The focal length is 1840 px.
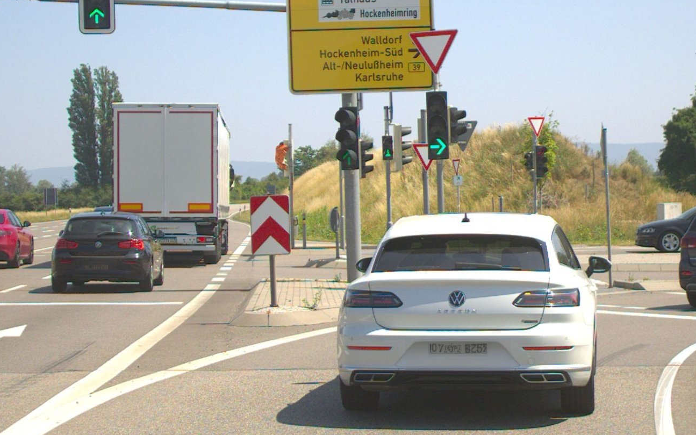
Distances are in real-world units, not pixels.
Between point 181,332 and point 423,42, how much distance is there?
12.8m

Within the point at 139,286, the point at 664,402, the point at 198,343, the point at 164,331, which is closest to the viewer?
the point at 664,402

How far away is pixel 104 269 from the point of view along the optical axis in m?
31.9

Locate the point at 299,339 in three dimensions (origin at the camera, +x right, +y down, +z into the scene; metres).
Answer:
(-0.54, 1.36, 20.81)

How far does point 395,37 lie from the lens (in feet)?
109

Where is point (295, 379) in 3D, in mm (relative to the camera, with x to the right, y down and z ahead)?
(-453, 1398, 15990)

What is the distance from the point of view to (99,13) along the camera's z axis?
33269mm

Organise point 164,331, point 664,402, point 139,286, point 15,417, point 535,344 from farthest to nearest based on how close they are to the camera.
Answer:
point 139,286, point 164,331, point 664,402, point 15,417, point 535,344

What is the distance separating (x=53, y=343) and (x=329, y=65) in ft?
46.5

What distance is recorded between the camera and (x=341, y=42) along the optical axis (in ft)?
109

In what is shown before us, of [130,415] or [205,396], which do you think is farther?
[205,396]

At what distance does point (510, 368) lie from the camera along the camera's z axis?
11906mm

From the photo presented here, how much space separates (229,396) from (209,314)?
1119 centimetres

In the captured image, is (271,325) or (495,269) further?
(271,325)

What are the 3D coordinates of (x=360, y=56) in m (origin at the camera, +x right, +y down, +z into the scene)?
(0.22, -2.89, 33.34)

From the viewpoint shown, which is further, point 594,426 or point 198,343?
point 198,343

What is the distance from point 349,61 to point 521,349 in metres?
21.8

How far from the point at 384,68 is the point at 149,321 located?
412 inches

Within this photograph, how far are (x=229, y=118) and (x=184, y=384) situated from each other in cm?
2924

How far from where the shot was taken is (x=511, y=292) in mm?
11969

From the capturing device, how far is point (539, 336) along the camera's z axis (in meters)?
12.0

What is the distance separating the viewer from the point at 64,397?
570 inches

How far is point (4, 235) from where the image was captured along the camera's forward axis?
43374mm
